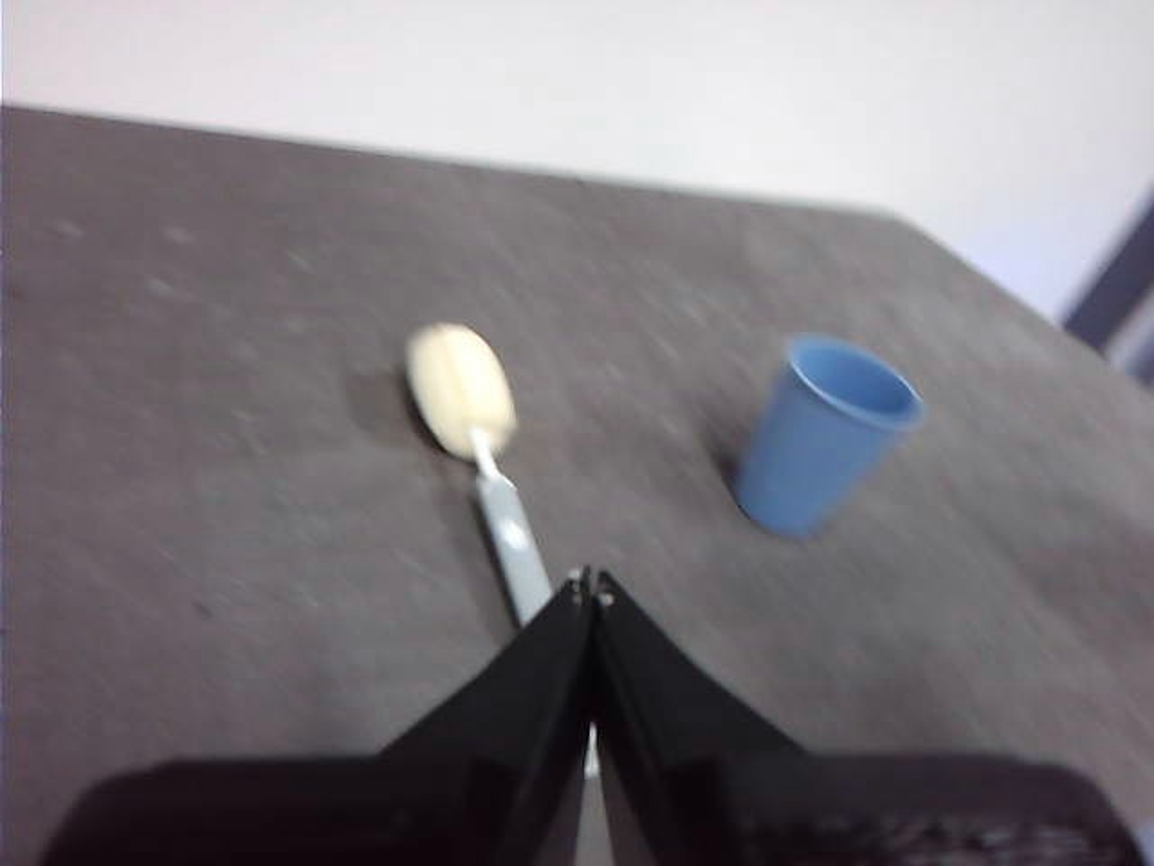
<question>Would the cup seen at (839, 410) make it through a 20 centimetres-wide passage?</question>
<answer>yes</answer>
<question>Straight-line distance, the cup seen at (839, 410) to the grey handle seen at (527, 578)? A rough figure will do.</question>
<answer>19 centimetres</answer>
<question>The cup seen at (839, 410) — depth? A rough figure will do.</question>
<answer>45 centimetres</answer>
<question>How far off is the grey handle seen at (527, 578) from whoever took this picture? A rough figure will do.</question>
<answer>40 centimetres</answer>
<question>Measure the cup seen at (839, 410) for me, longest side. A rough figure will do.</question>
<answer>12 centimetres</answer>
